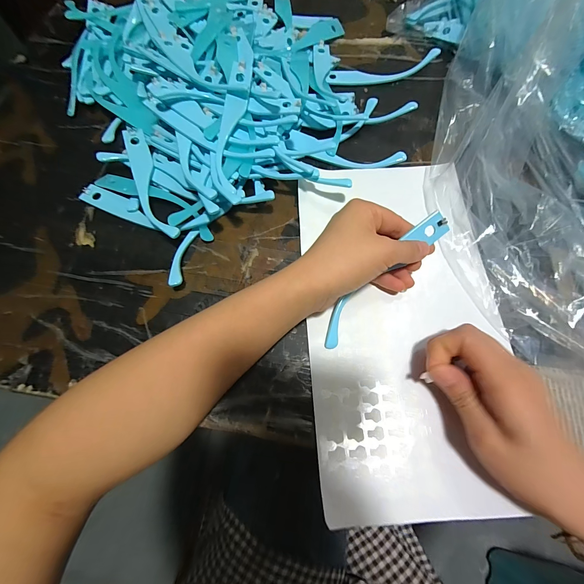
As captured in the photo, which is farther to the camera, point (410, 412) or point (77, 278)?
point (77, 278)

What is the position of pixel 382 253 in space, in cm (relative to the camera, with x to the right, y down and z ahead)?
(6.3, -2.7, 19.9)

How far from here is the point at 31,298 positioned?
252 mm

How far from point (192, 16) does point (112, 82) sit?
123mm

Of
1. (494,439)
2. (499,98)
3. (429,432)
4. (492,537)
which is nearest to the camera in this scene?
(494,439)

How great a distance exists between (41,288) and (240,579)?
13.59 inches

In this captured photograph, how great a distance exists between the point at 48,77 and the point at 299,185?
34.3 cm

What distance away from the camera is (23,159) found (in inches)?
12.15

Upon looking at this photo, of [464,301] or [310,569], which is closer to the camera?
[464,301]

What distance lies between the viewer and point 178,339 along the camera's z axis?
0.622 feet

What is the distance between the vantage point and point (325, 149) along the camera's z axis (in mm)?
305

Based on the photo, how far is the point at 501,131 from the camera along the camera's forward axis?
27.4 cm

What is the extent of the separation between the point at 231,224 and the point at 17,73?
1.059 ft

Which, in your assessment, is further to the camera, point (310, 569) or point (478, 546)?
point (478, 546)

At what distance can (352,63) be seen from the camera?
14.09 inches

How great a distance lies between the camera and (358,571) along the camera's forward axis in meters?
0.328

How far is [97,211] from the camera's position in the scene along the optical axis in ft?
0.948

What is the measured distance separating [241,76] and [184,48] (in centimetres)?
9.5

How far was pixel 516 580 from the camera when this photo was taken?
0.710 metres

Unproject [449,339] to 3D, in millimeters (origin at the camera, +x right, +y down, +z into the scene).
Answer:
(109, 33, 200)

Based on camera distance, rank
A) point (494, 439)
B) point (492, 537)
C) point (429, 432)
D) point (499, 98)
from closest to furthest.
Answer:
point (494, 439)
point (429, 432)
point (499, 98)
point (492, 537)

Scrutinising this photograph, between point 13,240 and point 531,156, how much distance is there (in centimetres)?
51.4

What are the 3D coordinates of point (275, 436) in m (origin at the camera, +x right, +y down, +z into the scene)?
(-0.013, 0.111, 0.221)
